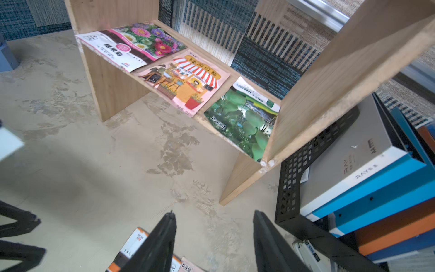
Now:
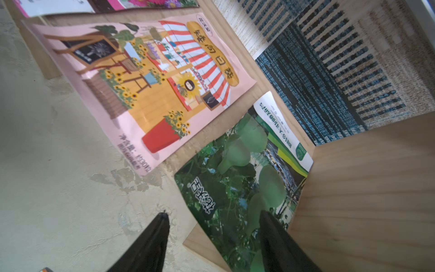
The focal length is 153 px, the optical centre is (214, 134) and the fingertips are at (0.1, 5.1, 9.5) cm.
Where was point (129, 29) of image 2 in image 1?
[162, 66]
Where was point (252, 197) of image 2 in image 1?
[243, 123]
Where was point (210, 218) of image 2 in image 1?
[225, 131]
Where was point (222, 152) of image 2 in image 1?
[222, 106]
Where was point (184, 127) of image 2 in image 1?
[200, 100]
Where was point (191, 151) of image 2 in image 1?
[206, 108]
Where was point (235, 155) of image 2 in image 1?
[229, 107]
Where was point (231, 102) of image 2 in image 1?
[219, 86]
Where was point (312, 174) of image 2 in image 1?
[280, 113]
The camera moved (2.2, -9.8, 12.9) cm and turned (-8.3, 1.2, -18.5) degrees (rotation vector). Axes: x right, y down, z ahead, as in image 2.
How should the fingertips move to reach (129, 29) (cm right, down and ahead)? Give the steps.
Same point in image 1: (162, 66)
Lens distortion: small
With the camera's turn undone = (162, 66) rotated by (8.3, -1.2, 18.5) degrees = (184, 22)
Shift in x = 184 − 129 = 55 px
Pixels from centre = 184 − 214 = -30 px
Depth = (focal length × move right − pixels from centre × move ahead) / shift = (153 × 2.2 − (-30) × 12.9) / 55 = (336.6 − (-387)) / 55 = 723.6 / 55 = 13.2 cm
Right of the camera ≈ -7.4 cm
Down from the camera ≈ -8.5 cm
From the fingertips = (right, down, depth) − fingertips = (-7.4, -8.5, 13.2) − (0.1, 5.1, 9.5) = (-7.5, -13.6, 3.7) cm
Would closing now pinch that exact spot? no
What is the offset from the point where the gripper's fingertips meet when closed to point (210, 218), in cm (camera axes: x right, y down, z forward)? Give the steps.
Same point in image 1: (225, 131)
Lens distortion: small
With the camera's turn undone = (225, 131) rotated by (8.3, -1.2, 18.5) degrees = (226, 112)
Shift in y = 112 − 218 = -106 px
Pixels from centre = 112 − 134 = -22 px
Depth = (focal length × move down − pixels from centre × move ahead) / shift = (153 × (-9.8) − (-22) × 12.9) / (-106) = (-1499.4 − (-283.8)) / (-106) = -1215.6 / (-106) = 11.5 cm
Right of the camera ≈ -0.4 cm
Down from the camera ≈ 5.9 cm
From the fingertips = (right, down, depth) − fingertips = (-0.4, 5.9, 11.5) − (0.1, 5.1, 9.5) = (-0.5, 0.8, 2.0) cm
Would closing now pinch that exact spot? maybe
